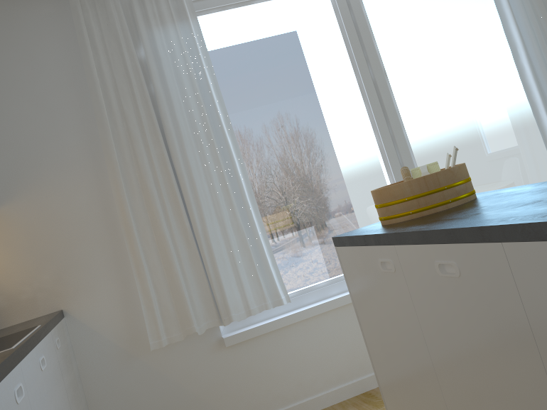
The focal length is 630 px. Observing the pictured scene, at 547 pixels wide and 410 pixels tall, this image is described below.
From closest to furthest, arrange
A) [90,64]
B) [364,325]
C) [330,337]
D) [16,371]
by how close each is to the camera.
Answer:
[16,371], [364,325], [90,64], [330,337]

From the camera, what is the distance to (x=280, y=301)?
349 cm

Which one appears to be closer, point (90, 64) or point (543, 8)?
point (90, 64)

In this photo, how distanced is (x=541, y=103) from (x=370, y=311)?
2.31 metres

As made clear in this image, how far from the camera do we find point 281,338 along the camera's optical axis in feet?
11.8

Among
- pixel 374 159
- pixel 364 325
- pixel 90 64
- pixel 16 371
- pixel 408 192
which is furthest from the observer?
pixel 374 159

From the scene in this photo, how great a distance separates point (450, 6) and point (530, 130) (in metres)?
0.98

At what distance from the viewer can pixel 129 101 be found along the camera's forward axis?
3.43 m

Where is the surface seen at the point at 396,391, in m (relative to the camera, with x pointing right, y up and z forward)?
(0.46, -0.69, 2.43)

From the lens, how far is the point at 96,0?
11.3 ft

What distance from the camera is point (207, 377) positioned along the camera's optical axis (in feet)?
11.4

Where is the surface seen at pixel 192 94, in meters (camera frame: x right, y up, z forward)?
(-0.46, 0.62, 3.49)

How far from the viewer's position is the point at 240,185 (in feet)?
11.5

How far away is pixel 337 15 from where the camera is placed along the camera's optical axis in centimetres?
390

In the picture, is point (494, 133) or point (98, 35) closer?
point (98, 35)

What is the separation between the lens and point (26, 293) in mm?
3309

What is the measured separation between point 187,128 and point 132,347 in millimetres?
1205

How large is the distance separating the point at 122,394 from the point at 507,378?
229 cm

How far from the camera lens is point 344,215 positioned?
3825 mm

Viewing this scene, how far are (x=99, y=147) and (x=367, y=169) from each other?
63.3 inches

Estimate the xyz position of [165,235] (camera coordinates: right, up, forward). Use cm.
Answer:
(-58, -16, 339)

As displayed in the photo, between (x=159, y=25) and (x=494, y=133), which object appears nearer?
(x=159, y=25)

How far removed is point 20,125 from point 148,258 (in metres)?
1.00
